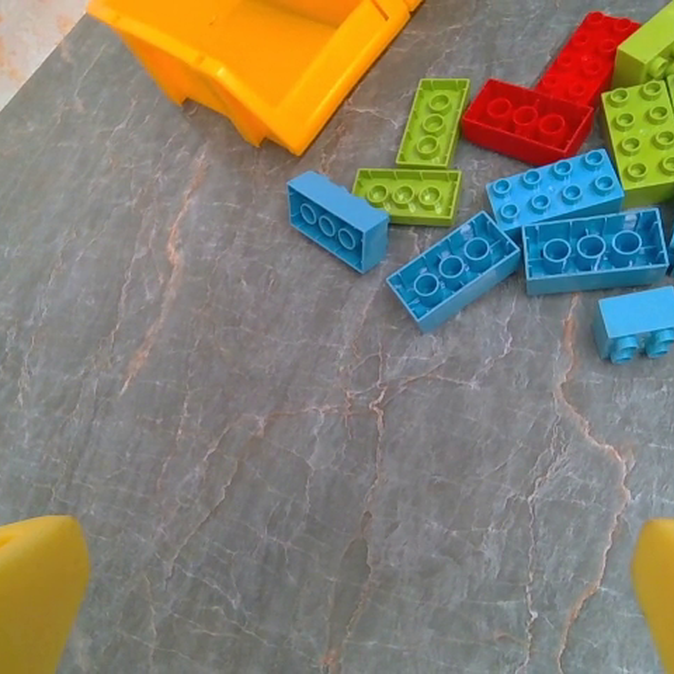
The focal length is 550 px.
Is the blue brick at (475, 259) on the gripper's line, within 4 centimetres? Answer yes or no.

no

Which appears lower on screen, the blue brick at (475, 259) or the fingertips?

the fingertips

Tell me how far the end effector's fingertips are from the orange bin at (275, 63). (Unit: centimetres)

about 40.0 centimetres

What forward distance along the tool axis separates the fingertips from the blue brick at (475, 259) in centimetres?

about 20.4 centimetres

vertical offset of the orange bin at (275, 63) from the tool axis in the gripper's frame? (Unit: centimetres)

up: 7.8 centimetres

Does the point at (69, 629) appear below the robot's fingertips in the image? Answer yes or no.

yes

